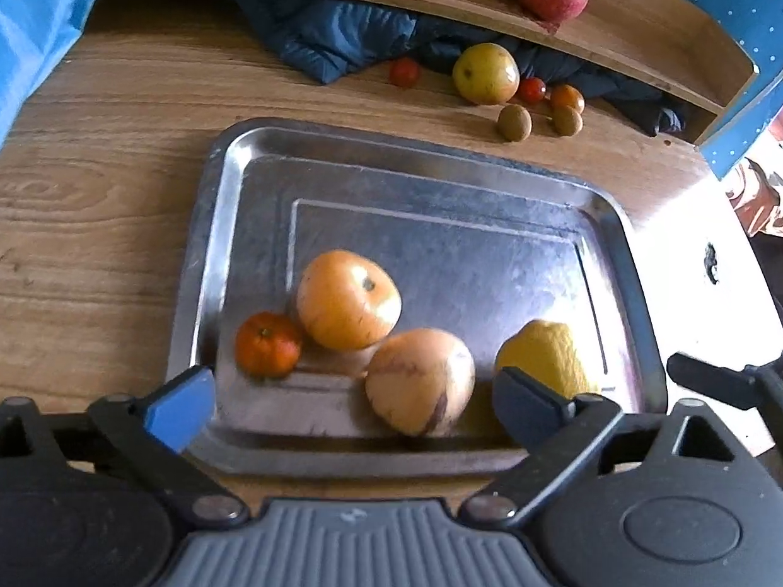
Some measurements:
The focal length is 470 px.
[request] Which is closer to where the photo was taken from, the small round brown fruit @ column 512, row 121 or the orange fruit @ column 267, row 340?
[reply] orange fruit
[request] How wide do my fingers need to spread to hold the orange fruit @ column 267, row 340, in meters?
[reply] 0.030
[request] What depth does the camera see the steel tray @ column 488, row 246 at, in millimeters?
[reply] 287
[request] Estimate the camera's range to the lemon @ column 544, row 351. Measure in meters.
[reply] 0.199
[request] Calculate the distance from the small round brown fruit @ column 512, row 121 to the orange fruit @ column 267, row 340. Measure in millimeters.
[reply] 256
